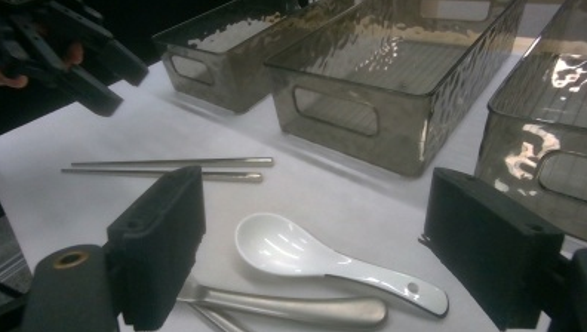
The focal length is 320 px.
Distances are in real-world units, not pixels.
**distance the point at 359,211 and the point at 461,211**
Straight-line distance, the point at 359,211 to the point at 461,211: 6.3 inches.

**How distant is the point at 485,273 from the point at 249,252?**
The actual distance between the point at 249,252 and the point at 485,273 is close to 6.1 inches.

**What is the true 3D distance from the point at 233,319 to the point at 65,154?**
Between the point at 233,319 and the point at 65,154, the distance is 12.6 inches.

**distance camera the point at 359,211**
By my estimate, the point at 359,211 is 9.7 inches from the camera.

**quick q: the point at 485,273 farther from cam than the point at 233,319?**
No

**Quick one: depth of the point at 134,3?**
Relative to the camera, the point at 134,3 sits at a depth of 29.5 inches.

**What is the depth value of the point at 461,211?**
From where the picture was taken, the point at 461,211 is about 3.4 inches away.

